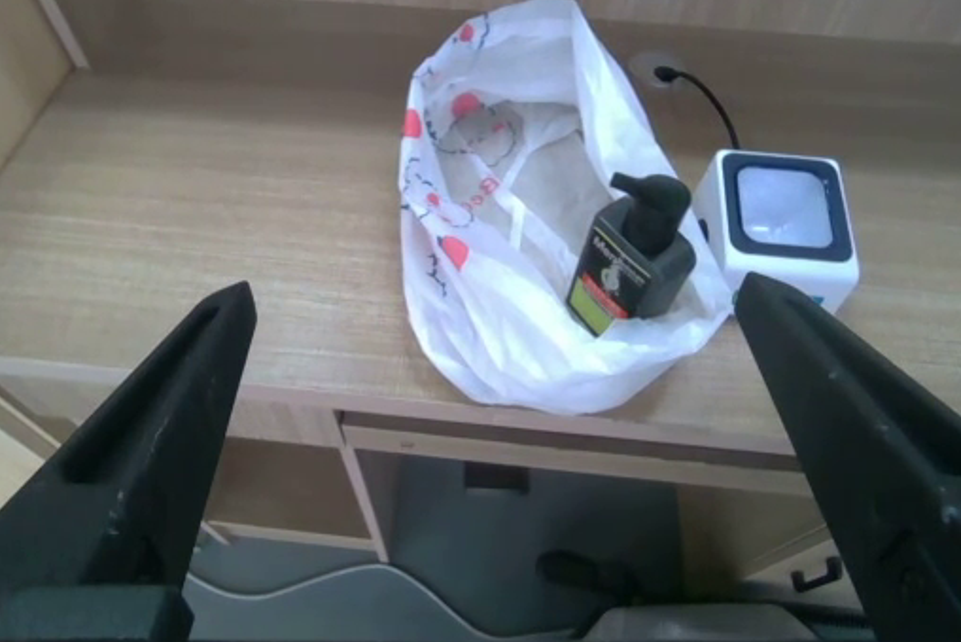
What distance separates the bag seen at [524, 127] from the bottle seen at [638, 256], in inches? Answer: Roughly 9.2 in.
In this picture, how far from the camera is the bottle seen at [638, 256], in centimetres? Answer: Close to 36.9 cm.
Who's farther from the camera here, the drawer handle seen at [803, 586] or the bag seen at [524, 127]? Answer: It's the drawer handle.
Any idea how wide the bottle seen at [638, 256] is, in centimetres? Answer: 6.4 cm, roughly.
